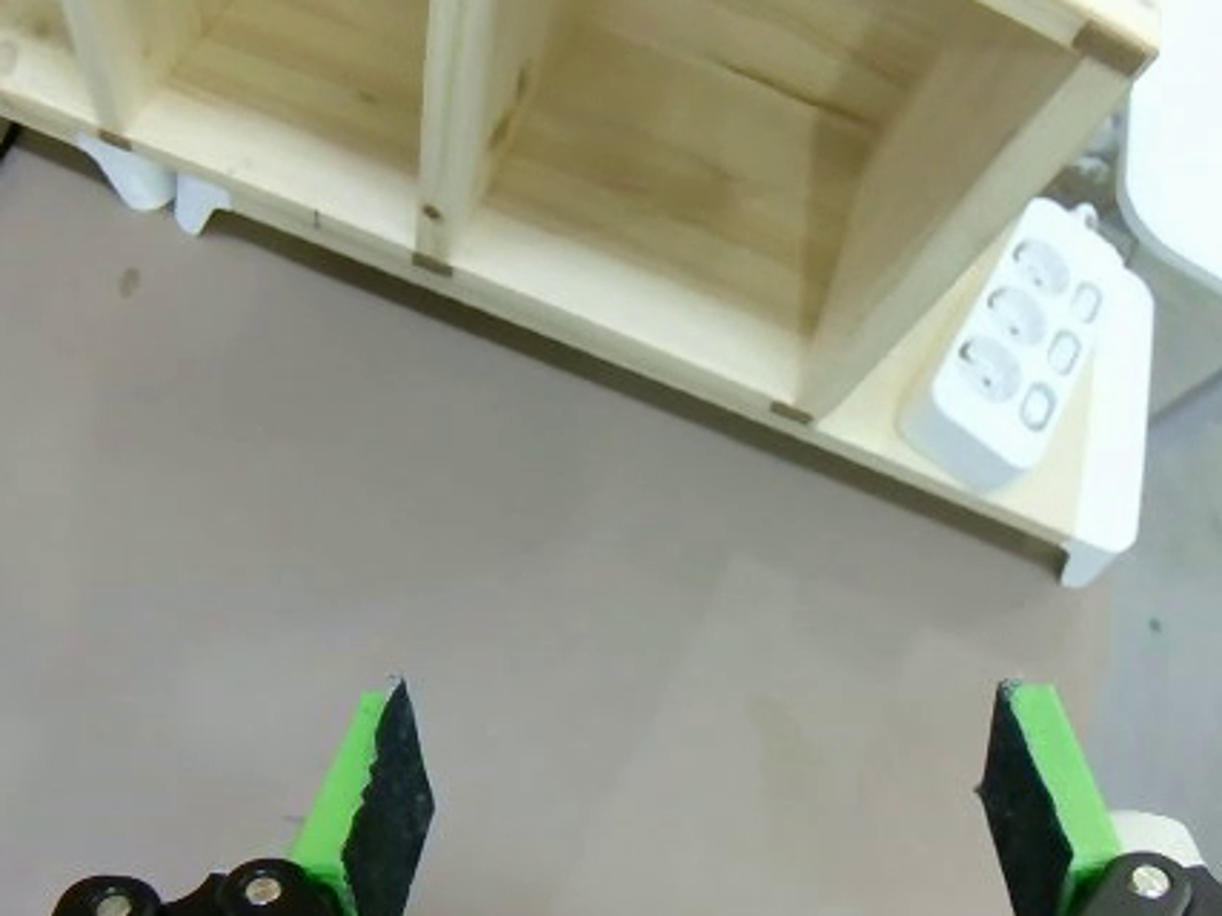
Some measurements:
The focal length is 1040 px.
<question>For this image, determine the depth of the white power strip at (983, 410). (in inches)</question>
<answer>About 19.7 in.</answer>
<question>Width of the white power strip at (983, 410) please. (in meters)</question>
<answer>Looks like 0.068 m.</answer>
